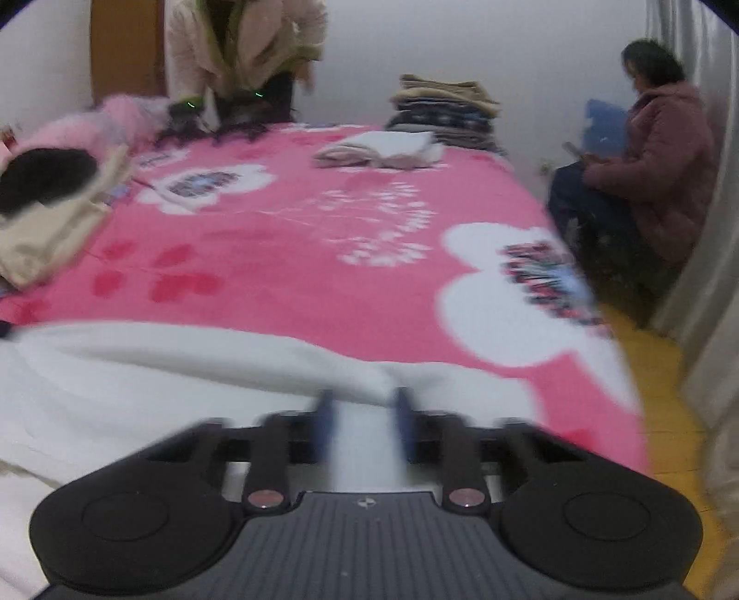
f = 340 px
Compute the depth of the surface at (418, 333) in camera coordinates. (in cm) The camera sees the surface at (418, 333) at a depth of 20.8 centimetres.
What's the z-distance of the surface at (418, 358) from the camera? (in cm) The camera is separated from the surface at (418, 358) by 19.1 centimetres.
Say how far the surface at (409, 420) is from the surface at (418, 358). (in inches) The surface at (409, 420) and the surface at (418, 358) sit about 3.8 inches from each other.
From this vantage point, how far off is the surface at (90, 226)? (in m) From the lens, the surface at (90, 226) is about 0.331 metres away.
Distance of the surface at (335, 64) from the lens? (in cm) From where the picture was taken, the surface at (335, 64) is about 127.7 centimetres away.
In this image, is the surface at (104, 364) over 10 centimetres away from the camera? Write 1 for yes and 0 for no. 1
